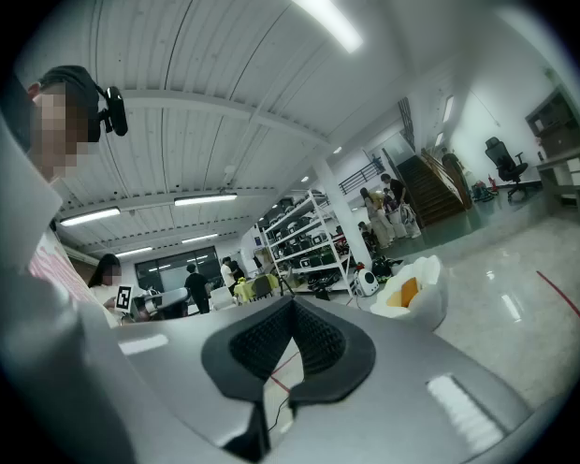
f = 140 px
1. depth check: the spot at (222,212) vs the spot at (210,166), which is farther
I think the spot at (222,212).
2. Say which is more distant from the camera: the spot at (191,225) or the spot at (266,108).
The spot at (191,225) is the farther one.
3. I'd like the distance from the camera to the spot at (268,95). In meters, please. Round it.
Depth: 1.3 m.
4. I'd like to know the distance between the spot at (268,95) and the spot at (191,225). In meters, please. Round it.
approx 4.2 m
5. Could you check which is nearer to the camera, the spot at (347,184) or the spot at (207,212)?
The spot at (207,212) sits closer.
